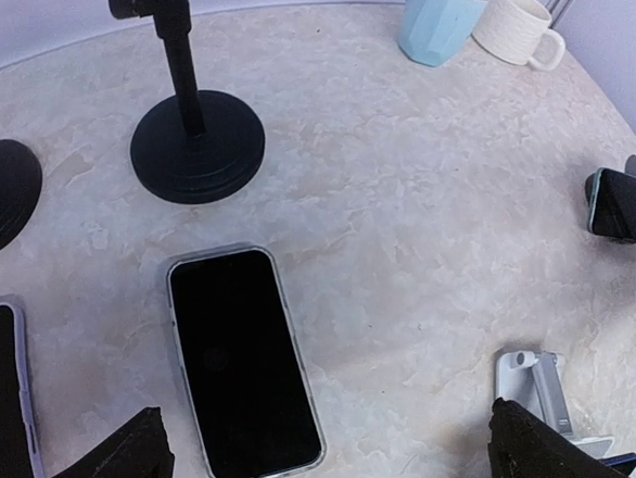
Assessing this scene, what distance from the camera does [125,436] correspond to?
7.4cm

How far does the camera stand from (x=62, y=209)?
0.850ft

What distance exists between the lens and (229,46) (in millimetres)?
369

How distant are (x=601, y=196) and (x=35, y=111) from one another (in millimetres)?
576

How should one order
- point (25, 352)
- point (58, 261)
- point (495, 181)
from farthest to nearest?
point (495, 181)
point (58, 261)
point (25, 352)

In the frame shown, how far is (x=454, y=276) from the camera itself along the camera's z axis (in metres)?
0.291

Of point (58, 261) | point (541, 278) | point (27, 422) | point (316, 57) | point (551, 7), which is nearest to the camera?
point (27, 422)

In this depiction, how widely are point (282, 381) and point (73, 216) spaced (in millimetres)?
202

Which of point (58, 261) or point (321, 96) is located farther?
point (321, 96)

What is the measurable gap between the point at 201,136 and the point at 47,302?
0.567 ft

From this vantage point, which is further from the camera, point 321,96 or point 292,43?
point 292,43

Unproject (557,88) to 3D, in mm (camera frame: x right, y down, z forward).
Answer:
(356, -225, 464)

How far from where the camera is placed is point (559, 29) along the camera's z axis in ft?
2.015

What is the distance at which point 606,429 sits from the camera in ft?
0.814

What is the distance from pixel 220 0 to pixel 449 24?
10.97 inches

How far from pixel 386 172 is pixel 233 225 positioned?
5.44 inches

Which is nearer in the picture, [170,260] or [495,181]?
[170,260]

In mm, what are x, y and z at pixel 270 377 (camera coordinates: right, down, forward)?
(-29, 85, 226)

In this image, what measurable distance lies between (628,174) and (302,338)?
373mm

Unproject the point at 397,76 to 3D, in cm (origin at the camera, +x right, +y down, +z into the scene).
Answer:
(8.7, -17.8, 39.0)

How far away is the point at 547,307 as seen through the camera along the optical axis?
0.962 ft

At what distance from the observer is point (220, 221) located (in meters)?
0.278

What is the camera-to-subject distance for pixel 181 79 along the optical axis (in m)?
0.228
